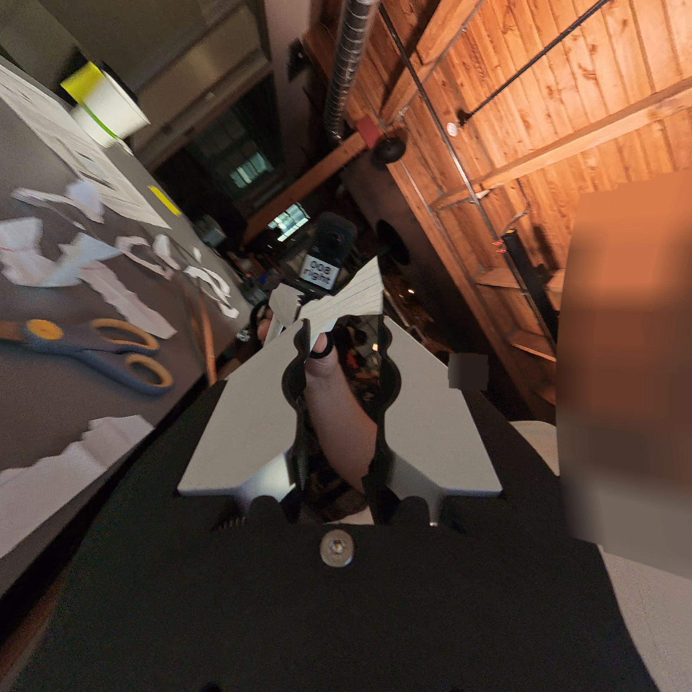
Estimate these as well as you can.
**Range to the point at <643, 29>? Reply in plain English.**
Roughly 157 centimetres from the viewpoint.

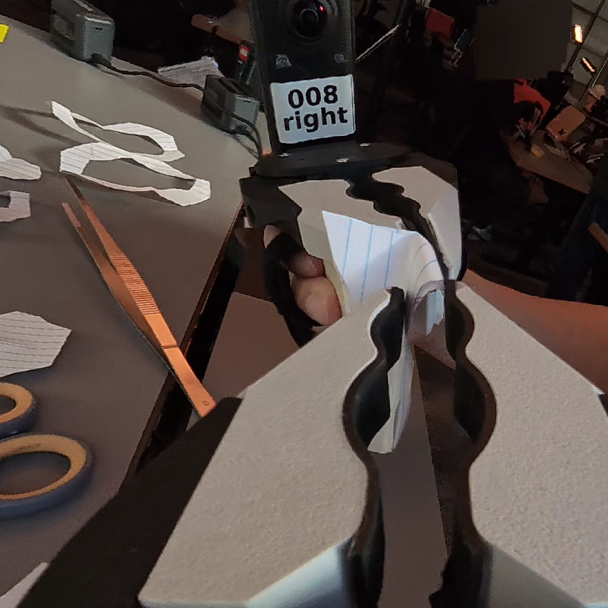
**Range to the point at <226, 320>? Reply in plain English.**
Roughly 44 centimetres from the viewpoint.

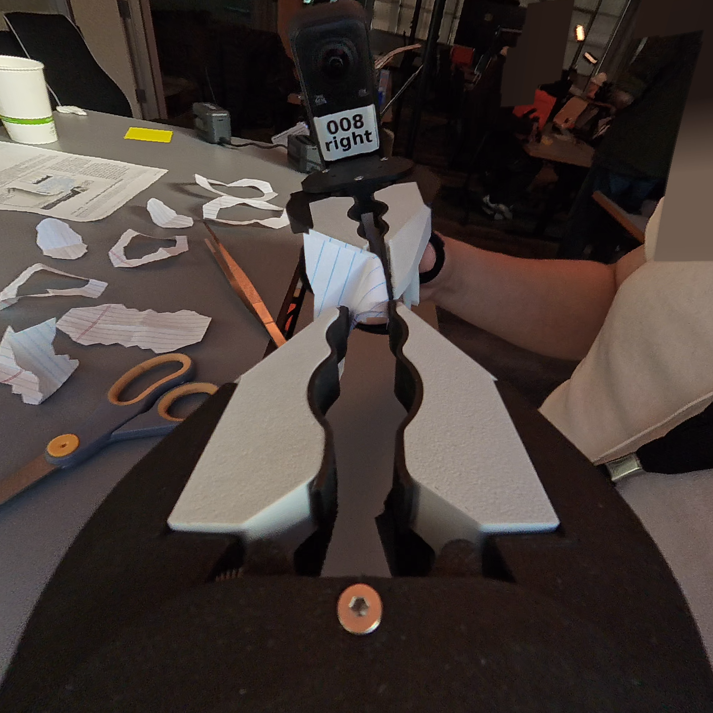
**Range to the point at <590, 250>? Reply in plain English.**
Roughly 217 centimetres from the viewpoint.

